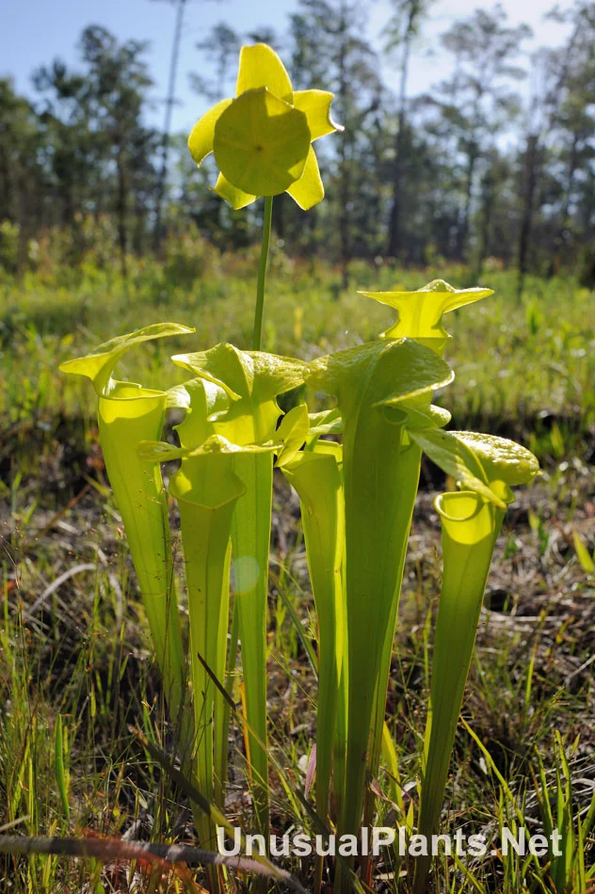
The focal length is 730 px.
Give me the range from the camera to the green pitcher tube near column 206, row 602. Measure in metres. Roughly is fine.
0.74 metres, roughly.
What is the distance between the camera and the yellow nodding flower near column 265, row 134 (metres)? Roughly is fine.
It's 0.68 metres away.
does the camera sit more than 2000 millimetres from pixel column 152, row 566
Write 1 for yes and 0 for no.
0
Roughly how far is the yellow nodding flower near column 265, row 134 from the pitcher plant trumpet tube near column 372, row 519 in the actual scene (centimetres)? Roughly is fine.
37 centimetres
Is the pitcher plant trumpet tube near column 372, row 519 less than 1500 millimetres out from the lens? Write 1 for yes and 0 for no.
1
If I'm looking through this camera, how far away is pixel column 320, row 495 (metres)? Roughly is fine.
0.73 metres.
